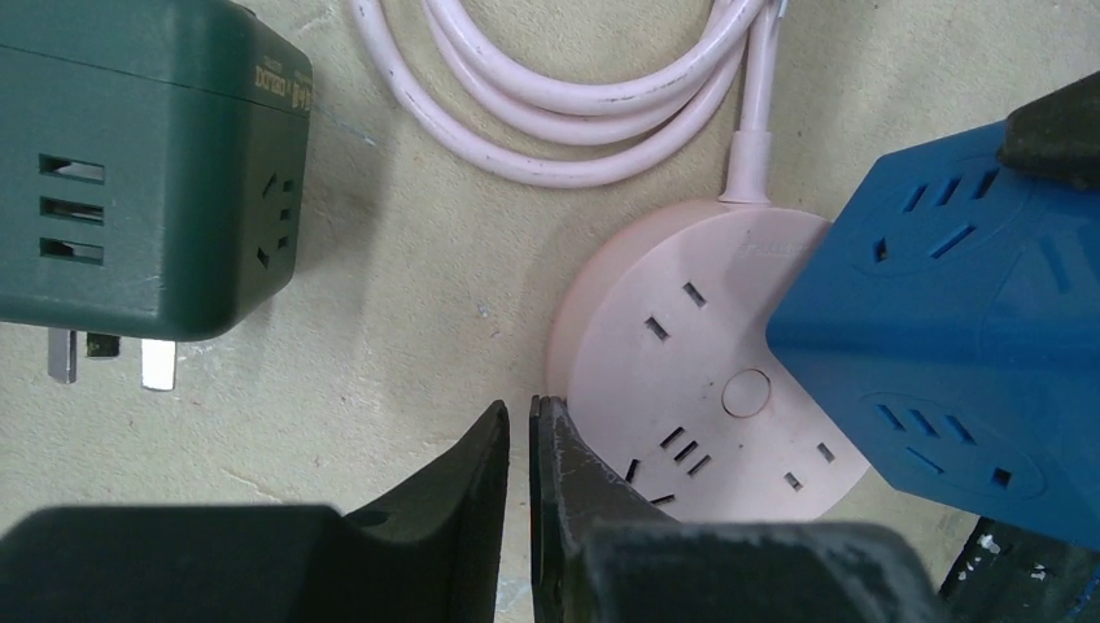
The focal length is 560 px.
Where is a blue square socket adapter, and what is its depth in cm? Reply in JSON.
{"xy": [933, 327], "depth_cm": 8.7}
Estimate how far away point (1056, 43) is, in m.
0.172
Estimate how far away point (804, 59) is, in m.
0.158
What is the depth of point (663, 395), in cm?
14.2
